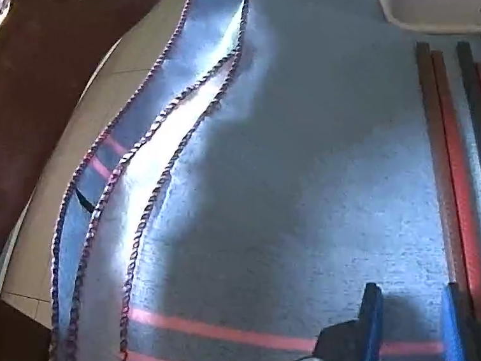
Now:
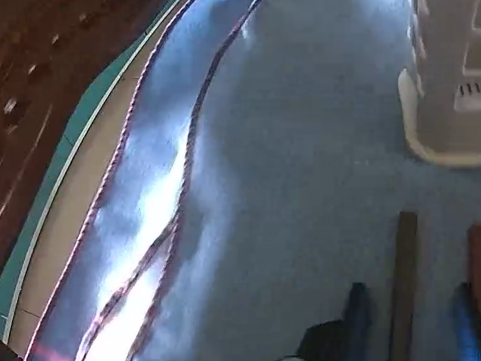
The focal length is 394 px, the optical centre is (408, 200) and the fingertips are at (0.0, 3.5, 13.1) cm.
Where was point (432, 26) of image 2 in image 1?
out of view
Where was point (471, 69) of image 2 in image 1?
out of view
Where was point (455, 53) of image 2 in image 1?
out of view
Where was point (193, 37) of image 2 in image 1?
out of view
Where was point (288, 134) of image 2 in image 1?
[310, 13]
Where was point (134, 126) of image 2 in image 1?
[189, 15]
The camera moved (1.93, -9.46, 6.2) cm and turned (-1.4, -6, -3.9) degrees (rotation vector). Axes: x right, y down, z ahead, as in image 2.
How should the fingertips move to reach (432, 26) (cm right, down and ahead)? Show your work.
Same point in image 1: out of view, so can't triangulate
Depth ~ 11.3 cm
Right of the camera ~ 0.7 cm
Down from the camera ~ -5.4 cm
Offset = (right, down, depth) - fingertips = (0.7, -5.4, 11.3) - (0.0, 3.5, 13.1) = (0.7, -8.9, -1.8) cm
Is that point where the fingertips would close? no
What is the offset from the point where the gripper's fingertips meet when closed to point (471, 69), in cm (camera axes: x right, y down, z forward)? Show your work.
Same point in image 1: out of view, so can't triangulate
Depth ~ 12.4 cm
Right of the camera ~ 2.1 cm
Down from the camera ~ -4.3 cm
Offset = (right, down, depth) - fingertips = (2.1, -4.3, 12.4) - (0.0, 3.5, 13.1) = (2.1, -7.8, -0.7) cm
Is that point where the fingertips would close? no
